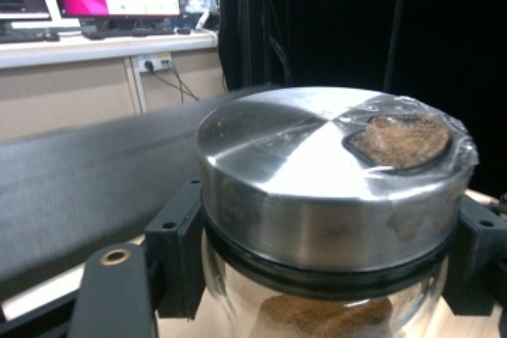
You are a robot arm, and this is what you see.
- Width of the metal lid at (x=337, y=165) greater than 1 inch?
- Yes
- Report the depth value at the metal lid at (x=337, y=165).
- Depth: 6.2 centimeters.
